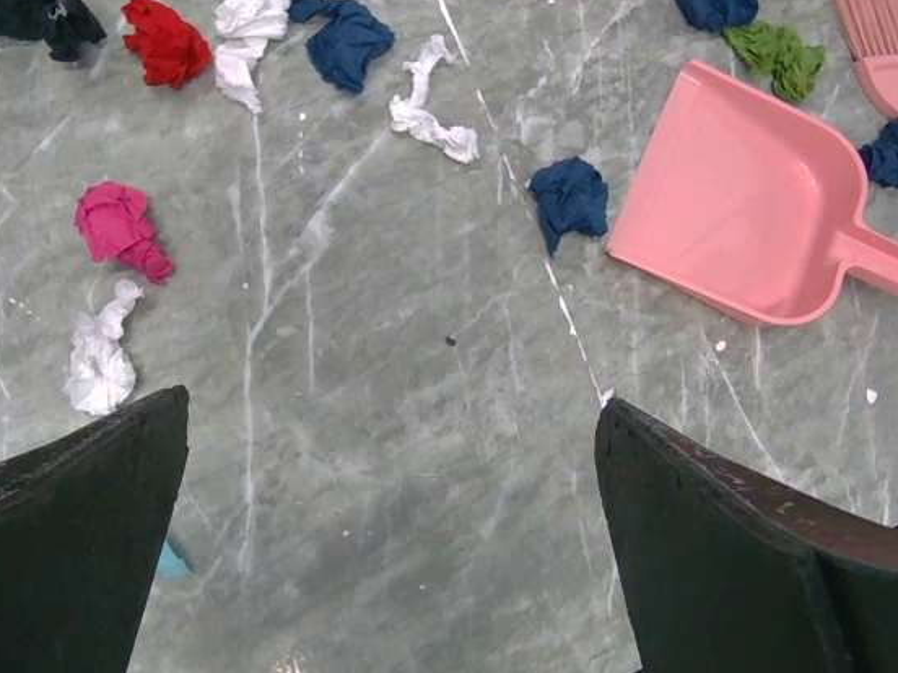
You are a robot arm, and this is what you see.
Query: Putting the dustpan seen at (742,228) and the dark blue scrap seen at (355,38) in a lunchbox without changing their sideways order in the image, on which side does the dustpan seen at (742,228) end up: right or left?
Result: right
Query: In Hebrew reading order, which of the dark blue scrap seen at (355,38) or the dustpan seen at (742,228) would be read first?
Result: the dustpan
